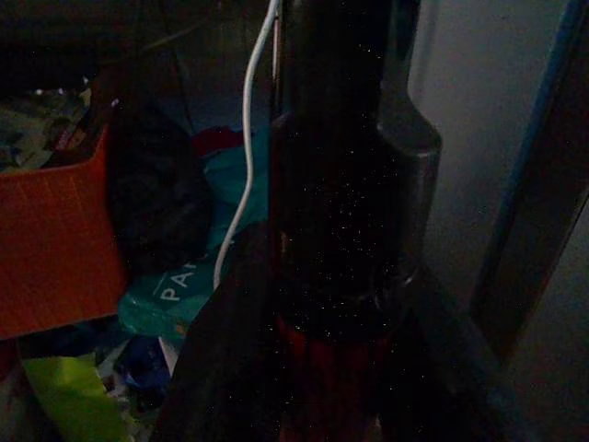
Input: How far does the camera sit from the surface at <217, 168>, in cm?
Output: It's about 54.7 centimeters away.
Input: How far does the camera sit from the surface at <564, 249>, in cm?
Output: It's about 28.9 centimeters away.
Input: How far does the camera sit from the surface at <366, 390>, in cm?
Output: It's about 6.7 centimeters away.
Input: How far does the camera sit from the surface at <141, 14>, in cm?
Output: It's about 60.4 centimeters away.
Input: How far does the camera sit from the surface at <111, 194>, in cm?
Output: It's about 39.1 centimeters away.
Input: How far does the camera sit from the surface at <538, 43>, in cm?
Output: It's about 26.9 centimeters away.
